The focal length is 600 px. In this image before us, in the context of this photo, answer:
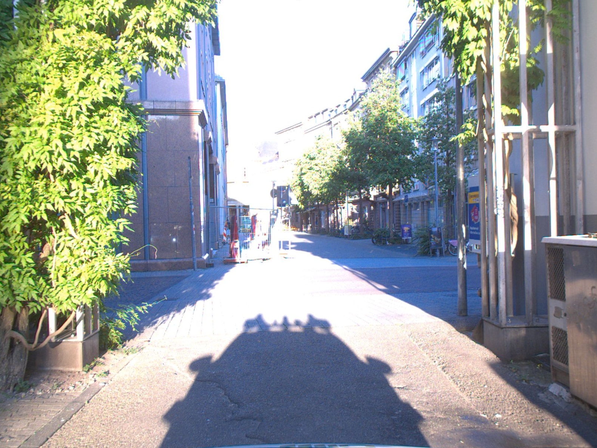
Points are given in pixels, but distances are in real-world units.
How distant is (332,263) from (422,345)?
1595cm

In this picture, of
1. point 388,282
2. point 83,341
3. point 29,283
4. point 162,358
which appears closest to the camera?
point 29,283

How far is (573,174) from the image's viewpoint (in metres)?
6.60

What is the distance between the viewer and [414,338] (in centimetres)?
735

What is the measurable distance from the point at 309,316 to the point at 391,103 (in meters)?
33.8

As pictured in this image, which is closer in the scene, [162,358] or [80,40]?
[80,40]

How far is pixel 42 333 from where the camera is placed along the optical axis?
643cm

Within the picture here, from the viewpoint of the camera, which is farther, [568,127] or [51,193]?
[568,127]

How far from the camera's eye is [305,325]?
26.7 ft

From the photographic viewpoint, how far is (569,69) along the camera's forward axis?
6.55 metres

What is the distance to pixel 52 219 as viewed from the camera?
5830mm

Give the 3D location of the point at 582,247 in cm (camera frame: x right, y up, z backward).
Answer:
(218, -17, -463)

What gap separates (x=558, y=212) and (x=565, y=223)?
60 cm

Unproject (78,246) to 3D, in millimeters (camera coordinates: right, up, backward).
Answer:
(-2112, -209, -5776)

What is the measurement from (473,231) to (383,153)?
3287 centimetres

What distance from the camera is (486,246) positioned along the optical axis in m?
6.80

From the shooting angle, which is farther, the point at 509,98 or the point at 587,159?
the point at 509,98

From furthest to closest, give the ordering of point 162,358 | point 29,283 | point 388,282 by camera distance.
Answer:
point 388,282 > point 162,358 > point 29,283

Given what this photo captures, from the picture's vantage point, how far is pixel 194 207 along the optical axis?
66.1 ft

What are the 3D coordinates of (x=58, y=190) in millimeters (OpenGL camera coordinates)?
(-2233, 299, -5593)

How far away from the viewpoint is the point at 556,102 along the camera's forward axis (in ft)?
22.4

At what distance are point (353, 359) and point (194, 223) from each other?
1420cm

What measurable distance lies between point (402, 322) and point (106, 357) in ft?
12.7
